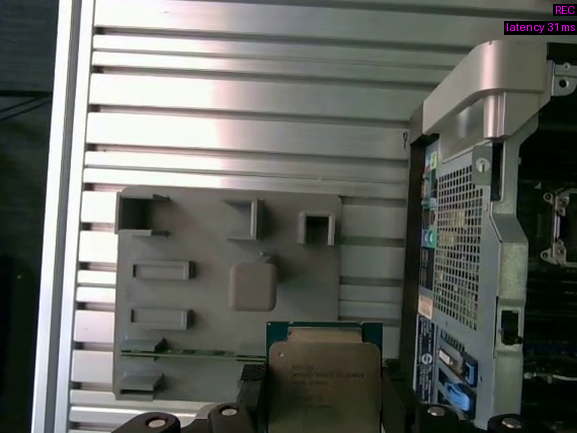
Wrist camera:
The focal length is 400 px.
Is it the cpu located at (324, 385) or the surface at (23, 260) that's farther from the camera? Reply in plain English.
As for the cpu located at (324, 385) and the surface at (23, 260), the farther away is the surface at (23, 260).
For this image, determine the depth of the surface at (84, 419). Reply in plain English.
The depth of the surface at (84, 419) is 40.0 cm.
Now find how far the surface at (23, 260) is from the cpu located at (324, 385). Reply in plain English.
As the crow flies, the cpu located at (324, 385) to the surface at (23, 260) is 140.2 cm.
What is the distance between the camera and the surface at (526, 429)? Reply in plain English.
From where the picture was taken, the surface at (526, 429) is about 10.1 cm away.
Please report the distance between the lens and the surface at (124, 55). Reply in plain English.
From the lens, the surface at (124, 55) is about 41.3 cm away.
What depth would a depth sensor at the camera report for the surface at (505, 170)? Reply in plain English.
The camera is separated from the surface at (505, 170) by 24.3 cm.
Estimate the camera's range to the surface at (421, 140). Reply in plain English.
The surface at (421, 140) lies at roughly 36.3 cm from the camera.
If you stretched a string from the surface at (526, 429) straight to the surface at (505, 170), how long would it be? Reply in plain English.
Straight-line distance, the surface at (526, 429) to the surface at (505, 170): 17.9 cm.
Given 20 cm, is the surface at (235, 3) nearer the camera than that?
No
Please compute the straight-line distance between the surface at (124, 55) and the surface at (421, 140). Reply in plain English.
The estimated distance from the surface at (421, 140) to the surface at (124, 55) is 30.8 cm.
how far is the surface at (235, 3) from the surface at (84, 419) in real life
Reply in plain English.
The distance separating the surface at (84, 419) and the surface at (235, 3) is roughly 44.6 cm.
